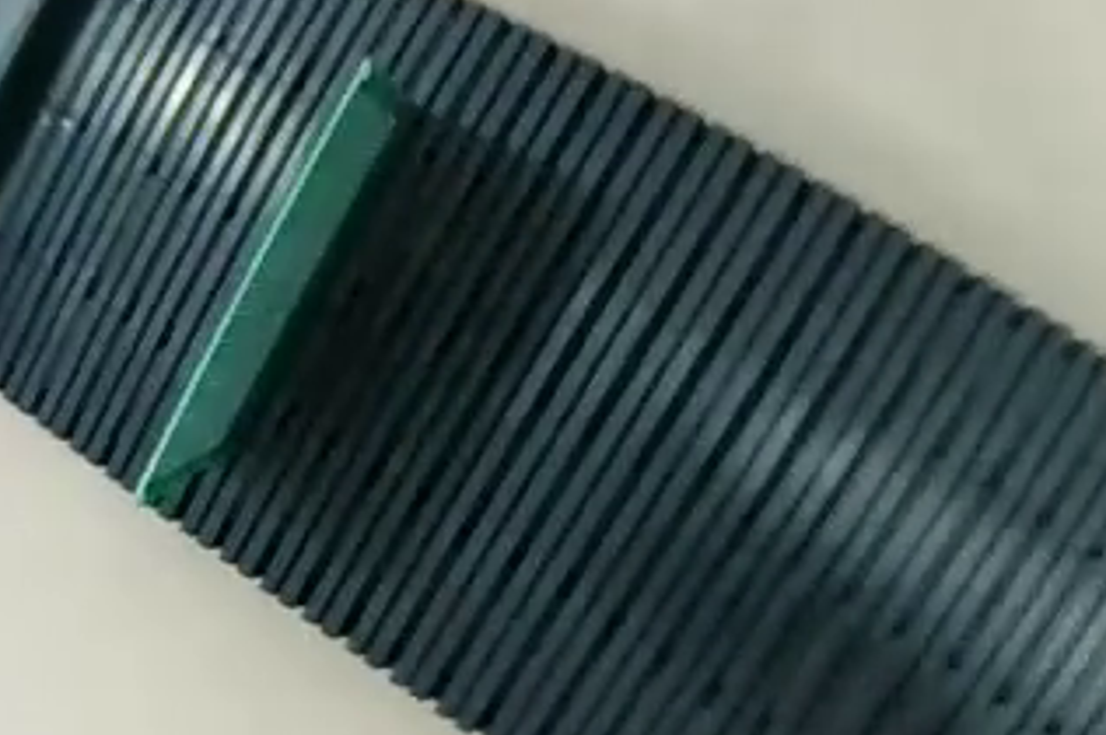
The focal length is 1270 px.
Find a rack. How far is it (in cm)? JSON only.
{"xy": [754, 540], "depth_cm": 32.3}
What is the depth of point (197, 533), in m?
0.374
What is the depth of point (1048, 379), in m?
0.300
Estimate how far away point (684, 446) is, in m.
0.327
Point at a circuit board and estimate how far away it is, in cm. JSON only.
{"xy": [271, 281], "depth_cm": 33.1}
